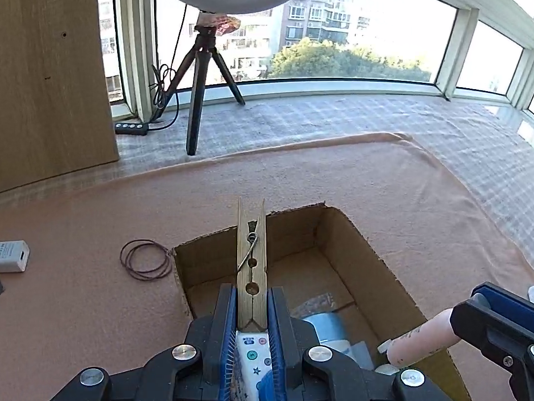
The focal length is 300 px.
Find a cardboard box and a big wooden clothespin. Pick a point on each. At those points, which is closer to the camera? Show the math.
Cardboard box: pixel (316, 252), depth: about 32.8 cm
Big wooden clothespin: pixel (250, 242), depth: about 13.1 cm
Comparison: 13.1 < 32.8
Answer: big wooden clothespin
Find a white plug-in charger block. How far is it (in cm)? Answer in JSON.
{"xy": [10, 255], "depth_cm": 26.9}
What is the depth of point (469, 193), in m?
0.436
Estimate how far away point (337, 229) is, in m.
0.300
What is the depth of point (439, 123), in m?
0.634
